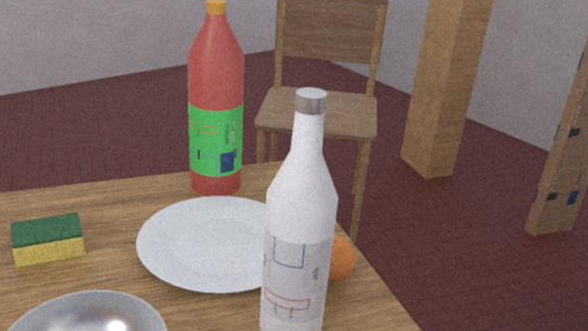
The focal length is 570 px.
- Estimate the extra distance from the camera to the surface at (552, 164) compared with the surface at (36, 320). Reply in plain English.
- by 1.623 m
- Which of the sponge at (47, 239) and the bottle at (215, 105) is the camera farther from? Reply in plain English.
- It would be the bottle.
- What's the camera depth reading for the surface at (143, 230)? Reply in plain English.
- The camera is 0.820 m from the surface at (143, 230).
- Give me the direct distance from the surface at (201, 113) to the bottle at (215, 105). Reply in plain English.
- I'd say 0.029 m.
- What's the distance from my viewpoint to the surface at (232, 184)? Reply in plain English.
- Roughly 0.951 m.
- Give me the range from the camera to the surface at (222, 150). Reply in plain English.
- The surface at (222, 150) sits about 0.908 m away.
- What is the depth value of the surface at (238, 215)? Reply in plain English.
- Depth: 0.887 m.
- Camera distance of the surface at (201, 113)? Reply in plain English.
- Estimated at 0.880 m.
